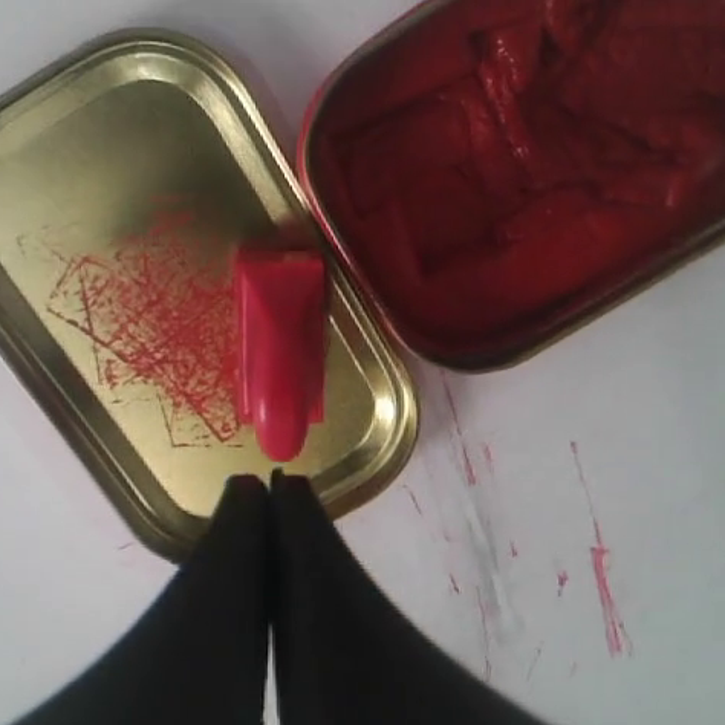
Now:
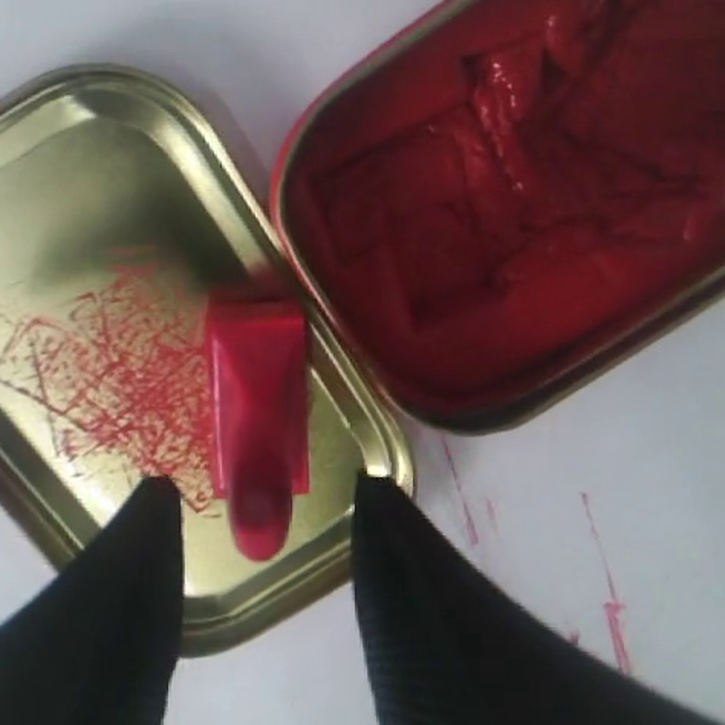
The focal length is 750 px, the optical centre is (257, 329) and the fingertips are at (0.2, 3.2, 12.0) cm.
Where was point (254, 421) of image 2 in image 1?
[276, 355]
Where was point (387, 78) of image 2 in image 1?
[402, 49]
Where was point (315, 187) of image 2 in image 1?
[336, 146]
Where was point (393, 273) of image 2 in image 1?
[404, 226]
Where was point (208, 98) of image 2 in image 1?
[242, 62]
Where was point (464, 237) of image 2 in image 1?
[468, 197]
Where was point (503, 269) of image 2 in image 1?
[503, 228]
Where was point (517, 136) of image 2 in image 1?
[518, 106]
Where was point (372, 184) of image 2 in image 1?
[387, 145]
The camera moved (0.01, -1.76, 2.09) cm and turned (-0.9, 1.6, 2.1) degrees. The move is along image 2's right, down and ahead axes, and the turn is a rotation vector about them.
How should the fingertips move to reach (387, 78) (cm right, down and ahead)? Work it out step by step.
In image 1: (402, 49)
Lens distortion: small
Without the rotation = (402, 49) rotated by (0.9, -1.6, -2.1) degrees = (371, 32)
Shift in y = 32 - 78 = -46 px
Pixels from centre = 32 - 329 = -297 px
Depth = (focal length * move down - pixels from centre * move ahead) / shift = (750 * (-1.76) - (-297) * 2.09) / (-46) = (-1320 - (-620.73)) / (-46) = -699.27 / (-46) = 15.2 cm
Right of the camera = (x - centre x) * depth / focal length = (387 - 257) * 15.2 / 750 = 2.6 cm
Down from the camera = (y - centre y) * depth / focal length = (78 - 329) * 15.2 / 750 = -5.1 cm
From the fingertips = (right, down, depth) - fingertips = (2.6, -5.1, 15.2) - (0.2, 3.2, 12.0) = (2.4, -8.3, 3.2) cm
Is that point where the fingertips would close? no
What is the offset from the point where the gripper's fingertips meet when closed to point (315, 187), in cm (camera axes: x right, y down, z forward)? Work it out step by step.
In image 1: (336, 146)
Lens distortion: small
Without the rotation = (336, 146) rotated by (0.9, -1.6, -2.1) degrees = (308, 132)
Shift in y = 132 - 187 = -55 px
Pixels from centre = 132 - 329 = -197 px
Depth = (focal length * move down - pixels from centre * move ahead) / shift = (750 * (-1.76) - (-197) * 2.09) / (-55) = (-1320 - (-411.73)) / (-55) = -908.27 / (-55) = 16.5 cm
Right of the camera = (x - centre x) * depth / focal length = (315 - 257) * 16.5 / 750 = 1.3 cm
Down from the camera = (y - centre y) * depth / focal length = (187 - 329) * 16.5 / 750 = -3.1 cm
From the fingertips = (right, down, depth) - fingertips = (1.3, -3.1, 16.5) - (0.2, 3.2, 12.0) = (1.1, -6.3, 4.5) cm
Is that point where the fingertips would close? no
